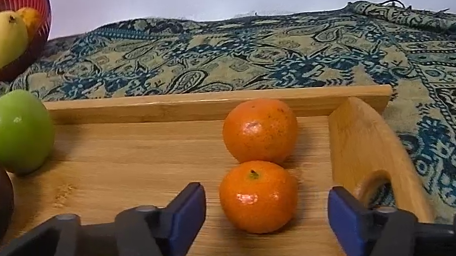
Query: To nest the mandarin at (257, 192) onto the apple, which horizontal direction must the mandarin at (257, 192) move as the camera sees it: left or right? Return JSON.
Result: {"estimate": "left"}
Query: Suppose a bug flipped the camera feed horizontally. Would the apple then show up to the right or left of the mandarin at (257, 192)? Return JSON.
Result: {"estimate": "right"}
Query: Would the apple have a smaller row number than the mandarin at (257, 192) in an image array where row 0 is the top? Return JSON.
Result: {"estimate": "yes"}
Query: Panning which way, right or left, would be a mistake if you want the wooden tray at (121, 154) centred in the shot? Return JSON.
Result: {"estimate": "right"}
